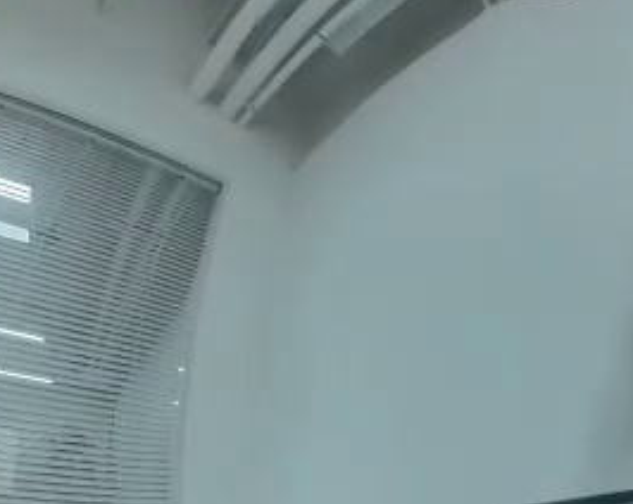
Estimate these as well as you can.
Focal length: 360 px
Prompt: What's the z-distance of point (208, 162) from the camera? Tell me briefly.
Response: Seen from the camera, point (208, 162) lies at a depth of 1.697 m.

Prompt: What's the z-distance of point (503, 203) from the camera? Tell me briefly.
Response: Seen from the camera, point (503, 203) lies at a depth of 0.777 m.

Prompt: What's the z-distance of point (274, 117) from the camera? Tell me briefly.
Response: Seen from the camera, point (274, 117) lies at a depth of 2.091 m.

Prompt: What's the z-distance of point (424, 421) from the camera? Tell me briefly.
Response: Seen from the camera, point (424, 421) lies at a depth of 0.670 m.

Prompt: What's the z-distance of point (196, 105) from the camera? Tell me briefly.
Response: Seen from the camera, point (196, 105) lies at a depth of 1.802 m.

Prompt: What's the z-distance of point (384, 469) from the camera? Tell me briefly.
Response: Seen from the camera, point (384, 469) lies at a depth of 0.696 m.

